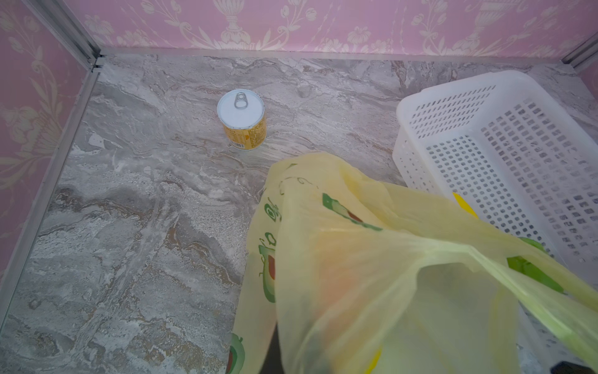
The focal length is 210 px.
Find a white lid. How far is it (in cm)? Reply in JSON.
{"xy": [237, 118], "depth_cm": 33.3}
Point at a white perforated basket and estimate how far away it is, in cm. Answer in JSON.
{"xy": [491, 143], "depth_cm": 40.9}
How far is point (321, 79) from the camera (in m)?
0.457
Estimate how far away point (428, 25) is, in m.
0.468
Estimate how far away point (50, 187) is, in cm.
33.2
